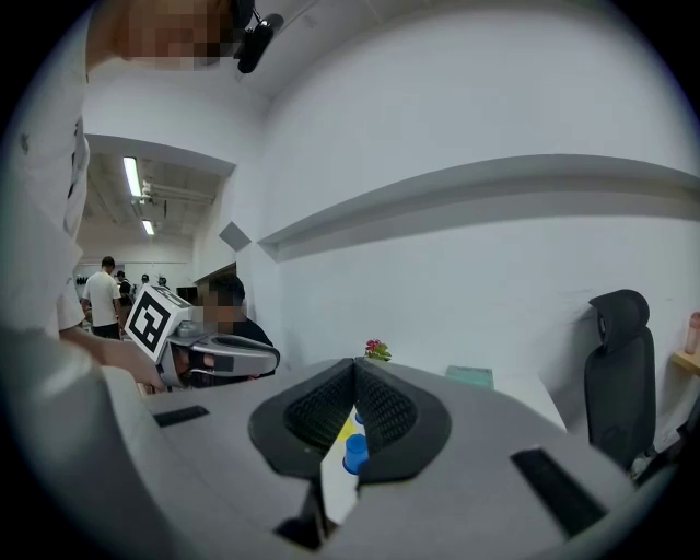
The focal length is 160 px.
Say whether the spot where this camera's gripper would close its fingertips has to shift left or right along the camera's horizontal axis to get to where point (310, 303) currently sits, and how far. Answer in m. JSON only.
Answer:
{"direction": "left", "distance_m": 0.262}

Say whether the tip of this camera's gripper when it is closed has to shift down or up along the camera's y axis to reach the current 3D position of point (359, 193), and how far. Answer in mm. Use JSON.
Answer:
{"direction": "up", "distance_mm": 377}

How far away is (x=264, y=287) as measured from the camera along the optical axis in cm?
112.8

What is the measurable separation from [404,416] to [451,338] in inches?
25.18

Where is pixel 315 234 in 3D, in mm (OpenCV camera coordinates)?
(-225, -263, 942)

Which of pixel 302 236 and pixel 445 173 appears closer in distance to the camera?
pixel 445 173

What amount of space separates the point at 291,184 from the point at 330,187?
0.33 meters

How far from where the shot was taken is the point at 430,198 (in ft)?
1.91

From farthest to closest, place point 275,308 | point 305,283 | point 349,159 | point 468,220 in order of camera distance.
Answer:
point 275,308, point 305,283, point 349,159, point 468,220

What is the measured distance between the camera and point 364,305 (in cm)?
77.5

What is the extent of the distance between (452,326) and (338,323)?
0.55 metres

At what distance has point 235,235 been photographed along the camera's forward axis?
1.08 meters

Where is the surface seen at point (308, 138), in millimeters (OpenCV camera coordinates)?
(-252, -795, 751)

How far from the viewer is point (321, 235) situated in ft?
3.00

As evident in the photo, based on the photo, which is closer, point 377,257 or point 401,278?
point 401,278

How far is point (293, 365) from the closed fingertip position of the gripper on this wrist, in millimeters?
1295

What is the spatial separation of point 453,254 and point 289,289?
1005 mm

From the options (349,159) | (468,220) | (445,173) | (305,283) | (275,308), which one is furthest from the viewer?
(275,308)

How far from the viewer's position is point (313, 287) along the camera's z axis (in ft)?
3.18

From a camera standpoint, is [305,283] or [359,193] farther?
[305,283]

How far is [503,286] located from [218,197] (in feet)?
11.69

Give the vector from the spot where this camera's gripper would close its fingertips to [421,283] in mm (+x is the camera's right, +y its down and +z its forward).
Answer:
(273, -35, 516)

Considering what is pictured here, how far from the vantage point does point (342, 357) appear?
0.87 metres

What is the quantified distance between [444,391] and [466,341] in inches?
24.94

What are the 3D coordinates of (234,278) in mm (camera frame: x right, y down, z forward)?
(-647, -5, 787)

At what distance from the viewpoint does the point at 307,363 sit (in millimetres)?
1045

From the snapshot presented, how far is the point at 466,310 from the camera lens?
53.1cm
